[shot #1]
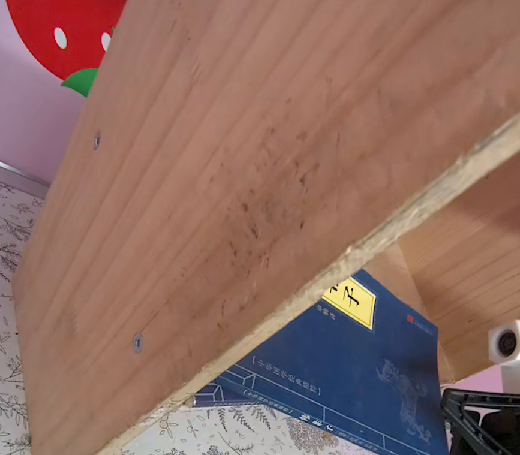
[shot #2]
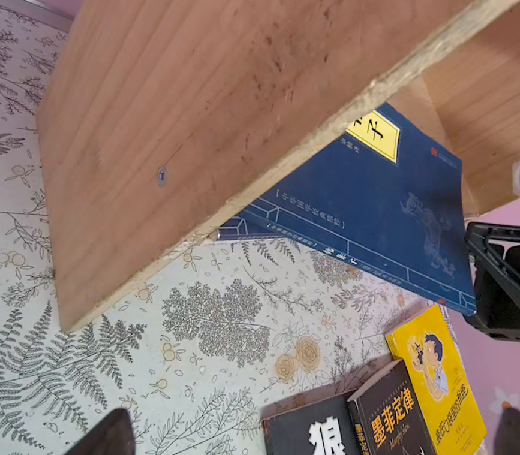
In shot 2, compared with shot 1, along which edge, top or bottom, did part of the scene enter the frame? bottom
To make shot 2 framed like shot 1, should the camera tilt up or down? up
